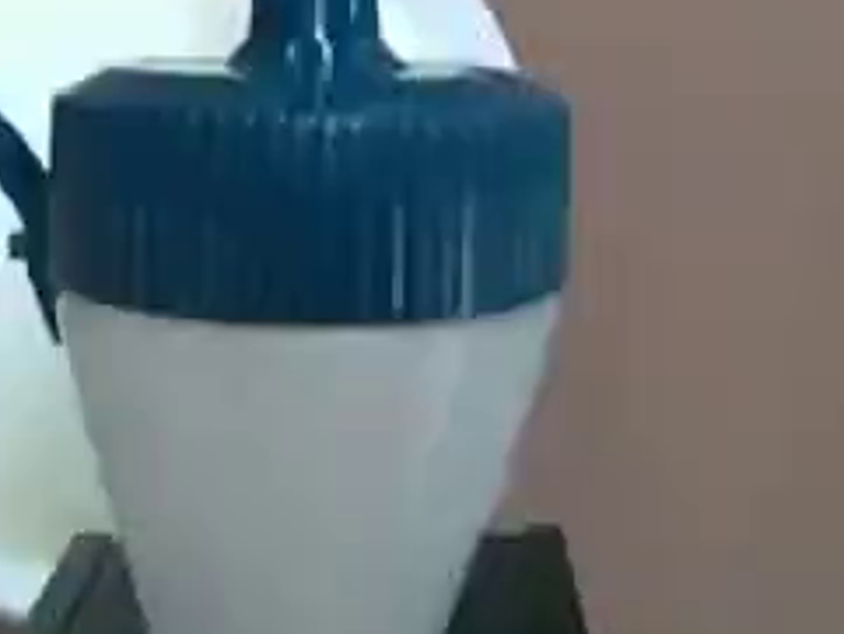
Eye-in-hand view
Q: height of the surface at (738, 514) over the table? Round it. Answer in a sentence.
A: Measured up from the table, the surface at (738, 514) is at 0 centimeters.
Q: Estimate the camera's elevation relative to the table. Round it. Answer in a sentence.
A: The camera is 31 centimeters above the table.
